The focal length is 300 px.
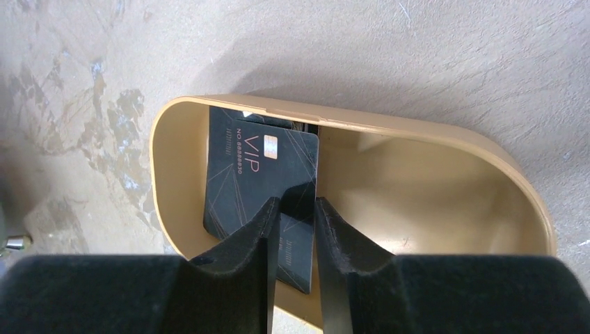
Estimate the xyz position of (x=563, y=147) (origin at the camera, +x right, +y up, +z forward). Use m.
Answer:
(0.101, 0.010, 0.115)

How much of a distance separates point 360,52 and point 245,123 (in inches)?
2.61

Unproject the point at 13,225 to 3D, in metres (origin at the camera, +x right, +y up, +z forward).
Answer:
(-0.457, -0.085, 0.475)

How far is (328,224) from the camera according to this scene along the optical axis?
0.105 metres

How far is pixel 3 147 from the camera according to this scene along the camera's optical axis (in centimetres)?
40.9

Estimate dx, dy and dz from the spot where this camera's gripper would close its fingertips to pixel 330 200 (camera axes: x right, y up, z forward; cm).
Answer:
(1.8, 0.0, 2.0)

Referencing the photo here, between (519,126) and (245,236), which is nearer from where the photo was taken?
(245,236)

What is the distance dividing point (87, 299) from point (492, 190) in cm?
14.2

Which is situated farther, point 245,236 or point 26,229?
point 26,229

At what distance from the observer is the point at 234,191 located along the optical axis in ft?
0.564

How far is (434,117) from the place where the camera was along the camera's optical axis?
0.135 meters

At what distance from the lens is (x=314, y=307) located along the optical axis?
15.3cm

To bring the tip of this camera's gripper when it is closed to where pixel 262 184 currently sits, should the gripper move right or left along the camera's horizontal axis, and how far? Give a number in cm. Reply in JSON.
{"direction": "left", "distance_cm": 1.8}

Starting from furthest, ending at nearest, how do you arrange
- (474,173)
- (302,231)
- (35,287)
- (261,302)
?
(302,231)
(474,173)
(261,302)
(35,287)

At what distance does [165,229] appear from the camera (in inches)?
7.27

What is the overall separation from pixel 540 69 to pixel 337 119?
7.9 centimetres

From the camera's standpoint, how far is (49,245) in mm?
421

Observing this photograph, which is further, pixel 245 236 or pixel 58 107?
pixel 58 107

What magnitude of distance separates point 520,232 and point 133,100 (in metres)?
0.266

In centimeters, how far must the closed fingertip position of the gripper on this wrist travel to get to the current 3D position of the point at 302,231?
1.5

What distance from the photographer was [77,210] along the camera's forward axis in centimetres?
34.6

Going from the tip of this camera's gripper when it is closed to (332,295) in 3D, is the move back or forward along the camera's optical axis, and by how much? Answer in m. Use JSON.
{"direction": "back", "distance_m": 0.073}

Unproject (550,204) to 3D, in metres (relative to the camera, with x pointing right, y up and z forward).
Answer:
(0.102, -0.013, 0.122)

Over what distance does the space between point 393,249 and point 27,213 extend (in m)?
0.522

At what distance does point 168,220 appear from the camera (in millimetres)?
186

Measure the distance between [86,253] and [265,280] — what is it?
380mm

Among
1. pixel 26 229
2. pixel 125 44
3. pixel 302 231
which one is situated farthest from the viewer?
pixel 26 229
